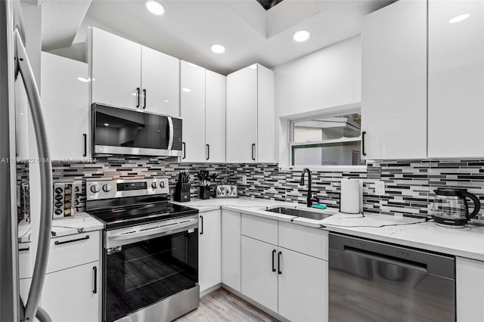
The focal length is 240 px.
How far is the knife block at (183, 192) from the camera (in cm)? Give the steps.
Edges: (182, 182), (182, 202)
Actual size: about 21.6 cm
Size in the image = 202 - 182 = 20 px
Depth = focal length * actual size / size in the image = 240 * 21.6 / 20 = 259.2 cm
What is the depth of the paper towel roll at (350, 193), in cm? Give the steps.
Edges: (351, 178), (350, 213)
Actual size: about 29.9 cm
Size in the image = sqrt((351 - 350)^2 + (213 - 178)^2) = 35 px
Depth = focal length * actual size / size in the image = 240 * 29.9 / 35 = 205.0 cm
